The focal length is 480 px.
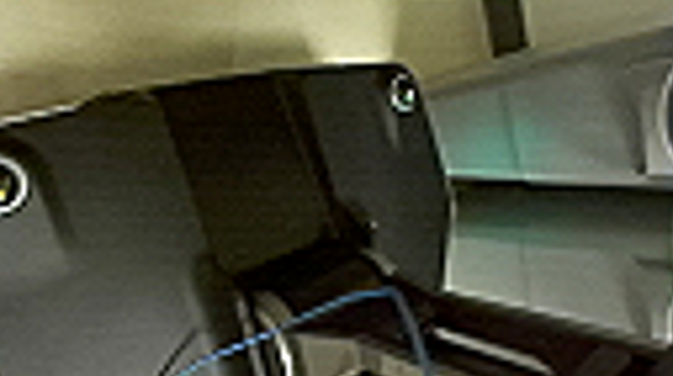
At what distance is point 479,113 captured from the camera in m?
0.910

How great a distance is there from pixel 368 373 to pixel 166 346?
218 mm

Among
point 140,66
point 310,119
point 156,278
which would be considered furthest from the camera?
point 140,66

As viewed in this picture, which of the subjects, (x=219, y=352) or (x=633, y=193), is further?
(x=633, y=193)

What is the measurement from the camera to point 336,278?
54.4 cm

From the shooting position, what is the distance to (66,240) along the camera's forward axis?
484 millimetres

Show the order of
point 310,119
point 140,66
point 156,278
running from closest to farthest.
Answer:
point 156,278, point 310,119, point 140,66

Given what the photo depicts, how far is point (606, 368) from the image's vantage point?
29.2 cm

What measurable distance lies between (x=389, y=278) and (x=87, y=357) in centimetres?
31.9

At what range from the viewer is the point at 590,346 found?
33.9 centimetres

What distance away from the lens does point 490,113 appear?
0.892 metres

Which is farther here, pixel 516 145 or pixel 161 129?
pixel 516 145

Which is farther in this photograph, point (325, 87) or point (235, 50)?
point (235, 50)

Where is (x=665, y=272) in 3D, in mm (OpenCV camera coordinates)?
(481, 124, 675)

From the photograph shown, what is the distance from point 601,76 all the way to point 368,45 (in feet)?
1.732

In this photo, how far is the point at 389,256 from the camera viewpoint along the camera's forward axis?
0.706 metres

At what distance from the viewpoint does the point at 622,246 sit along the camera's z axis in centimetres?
73.6

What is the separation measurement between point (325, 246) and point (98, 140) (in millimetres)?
294

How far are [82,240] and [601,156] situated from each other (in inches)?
28.70

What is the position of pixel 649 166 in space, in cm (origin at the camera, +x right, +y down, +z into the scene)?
(45.7, -3.1, 68.1)

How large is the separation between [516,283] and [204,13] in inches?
30.28

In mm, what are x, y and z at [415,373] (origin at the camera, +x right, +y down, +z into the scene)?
(66, 153, 388)

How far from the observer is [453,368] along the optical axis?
377 millimetres
